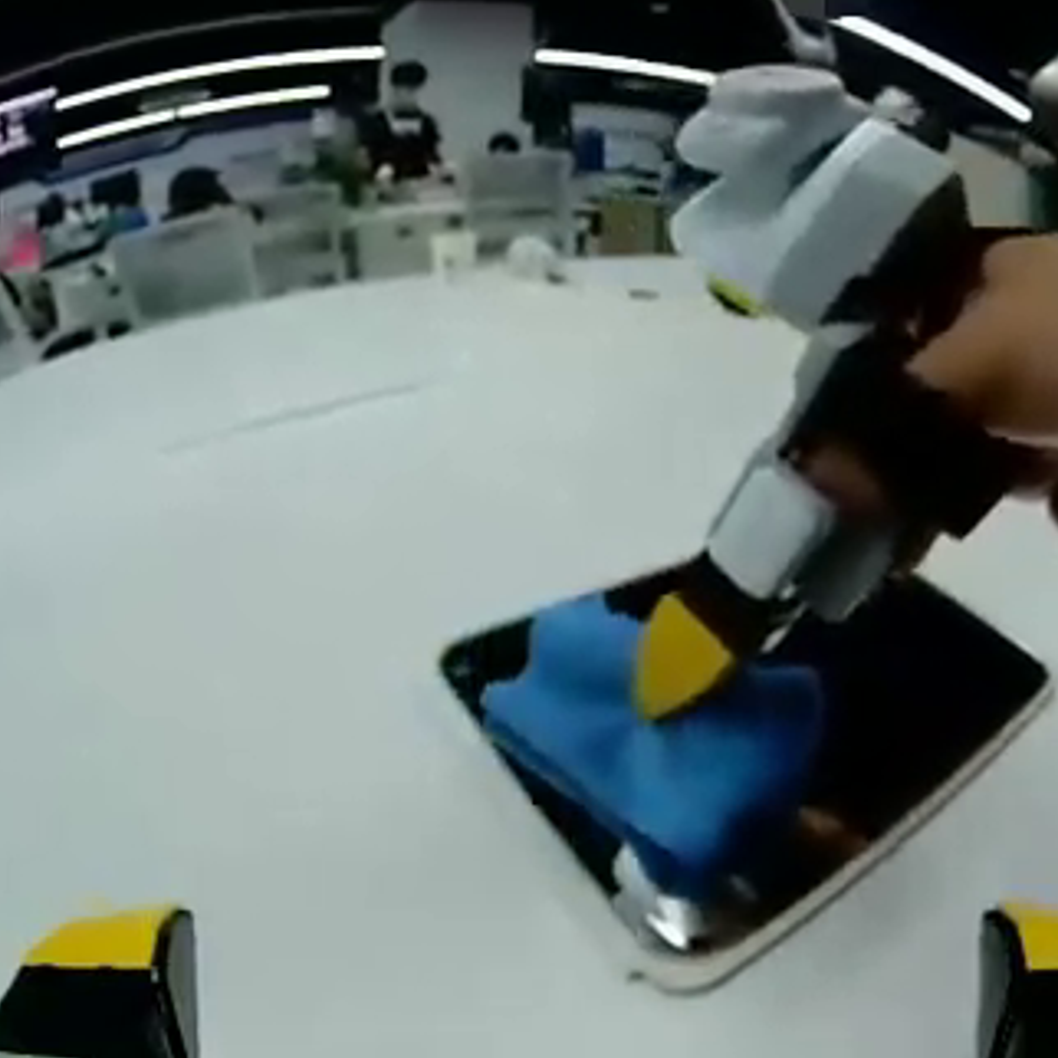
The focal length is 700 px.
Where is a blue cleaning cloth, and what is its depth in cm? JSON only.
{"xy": [688, 783], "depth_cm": 20.2}
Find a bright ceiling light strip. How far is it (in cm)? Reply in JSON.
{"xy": [980, 87], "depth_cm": 308.2}
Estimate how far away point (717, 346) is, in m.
0.69
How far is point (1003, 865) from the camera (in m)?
0.19
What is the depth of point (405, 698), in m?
0.26
